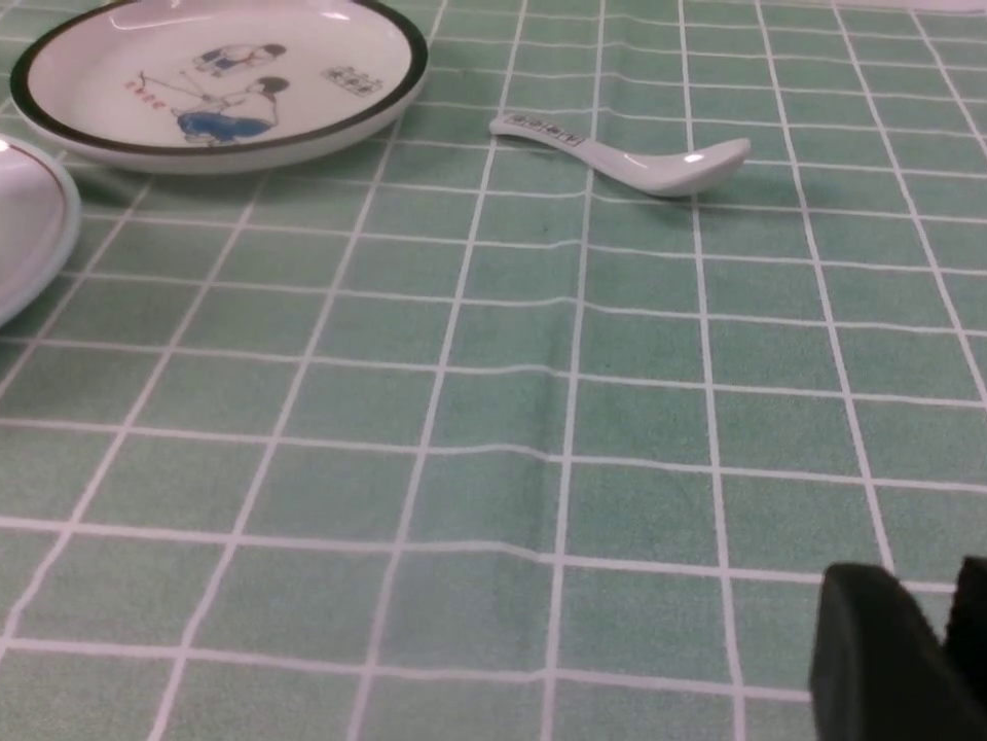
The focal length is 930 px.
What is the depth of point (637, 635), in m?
0.26
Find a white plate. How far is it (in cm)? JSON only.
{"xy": [174, 85], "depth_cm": 46.5}
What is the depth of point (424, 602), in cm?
26.2
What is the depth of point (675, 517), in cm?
28.8
